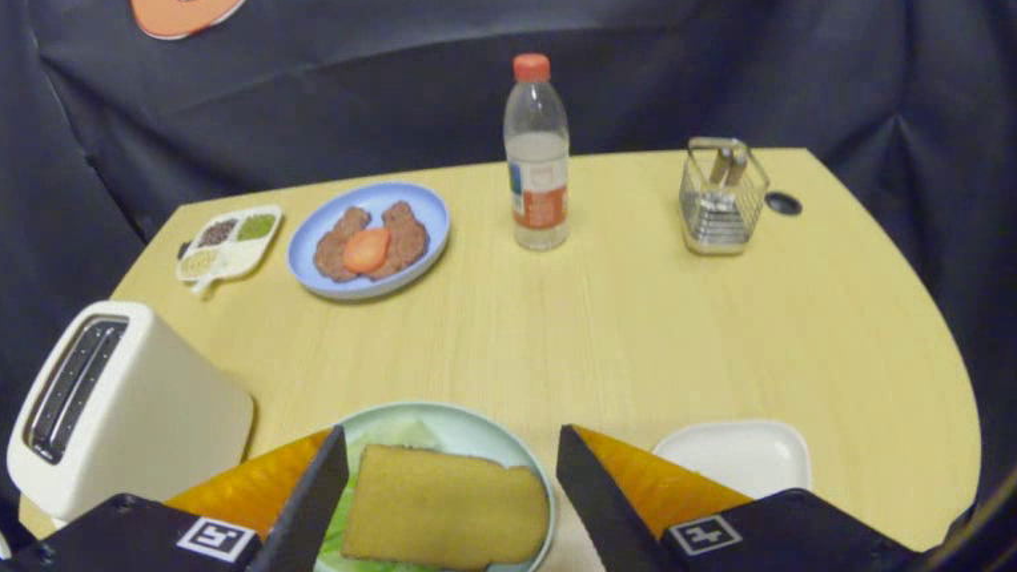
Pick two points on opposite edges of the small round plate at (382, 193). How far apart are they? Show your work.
Actual span ≈ 21.0 cm
Edge pixels: (293, 273), (446, 209)
Apparent span = √((446 − 293)² + (273 − 209)²) = 166 px
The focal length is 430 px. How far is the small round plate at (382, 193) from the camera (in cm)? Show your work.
Distance from the camera = focal length × actual span / apparent span = 430 × 21.0 / 166 = 54.4 cm
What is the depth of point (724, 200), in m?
0.364
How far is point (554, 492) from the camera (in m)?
0.256
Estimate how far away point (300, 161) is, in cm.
76.7
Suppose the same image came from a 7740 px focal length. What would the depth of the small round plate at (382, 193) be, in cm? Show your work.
Distance from the camera = focal length × actual span / apparent span = 7740 × 21.0 / 166 = 979.2 cm
